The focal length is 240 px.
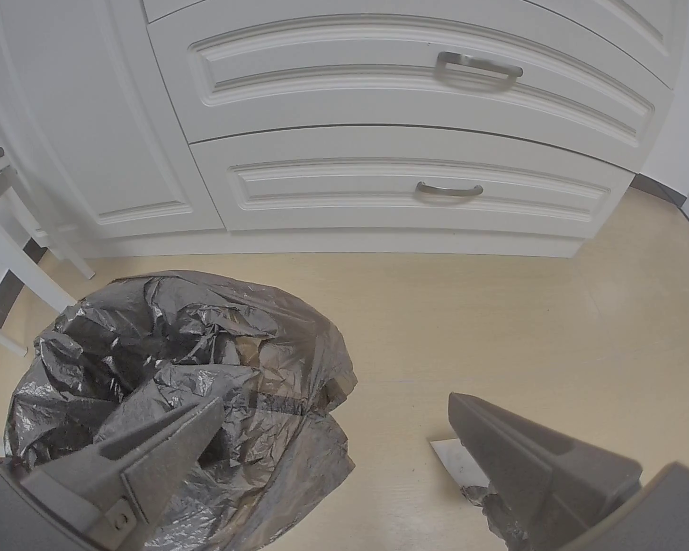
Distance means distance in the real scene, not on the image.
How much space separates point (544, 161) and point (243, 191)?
49.1cm

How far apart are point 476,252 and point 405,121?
0.324 m

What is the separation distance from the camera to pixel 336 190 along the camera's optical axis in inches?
14.83

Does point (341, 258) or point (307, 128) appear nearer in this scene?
point (307, 128)

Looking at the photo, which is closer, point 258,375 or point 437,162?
point 258,375

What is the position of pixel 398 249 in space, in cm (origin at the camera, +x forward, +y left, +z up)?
(49.1, -11.0, 5.3)

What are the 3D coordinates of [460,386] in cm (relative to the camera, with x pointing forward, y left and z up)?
(34.0, -17.9, -16.9)

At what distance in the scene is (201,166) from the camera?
33.3 cm

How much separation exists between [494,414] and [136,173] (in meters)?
0.543

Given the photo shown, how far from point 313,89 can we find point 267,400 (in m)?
0.323

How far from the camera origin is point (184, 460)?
5.9 centimetres

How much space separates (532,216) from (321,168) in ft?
1.280

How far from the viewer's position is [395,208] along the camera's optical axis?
1.308 feet

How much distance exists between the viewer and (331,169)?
0.349 metres

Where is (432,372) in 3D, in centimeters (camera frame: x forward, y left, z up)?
(35.6, -13.7, -14.9)

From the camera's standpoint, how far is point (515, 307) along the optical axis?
41.8 cm

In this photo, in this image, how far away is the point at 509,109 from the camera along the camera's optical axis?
9.87 inches

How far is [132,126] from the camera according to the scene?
262 mm

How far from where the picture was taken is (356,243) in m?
0.480

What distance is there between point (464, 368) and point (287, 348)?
33.0 cm

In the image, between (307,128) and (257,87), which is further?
(307,128)

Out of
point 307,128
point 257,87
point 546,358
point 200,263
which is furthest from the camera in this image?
point 200,263

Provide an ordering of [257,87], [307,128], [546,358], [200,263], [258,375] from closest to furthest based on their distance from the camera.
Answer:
[258,375] < [257,87] < [307,128] < [546,358] < [200,263]
